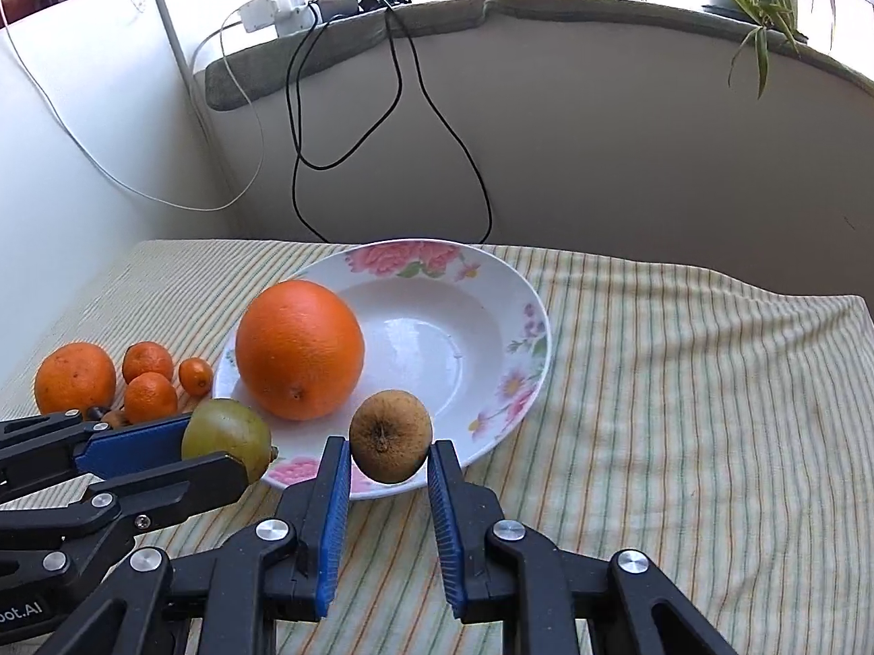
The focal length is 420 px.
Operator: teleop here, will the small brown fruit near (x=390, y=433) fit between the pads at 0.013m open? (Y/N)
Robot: N.
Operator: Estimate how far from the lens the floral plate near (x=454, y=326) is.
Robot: Around 24cm.
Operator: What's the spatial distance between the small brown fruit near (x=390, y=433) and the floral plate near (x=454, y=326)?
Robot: Around 13cm.
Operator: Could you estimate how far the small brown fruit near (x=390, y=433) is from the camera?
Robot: Around 11cm.
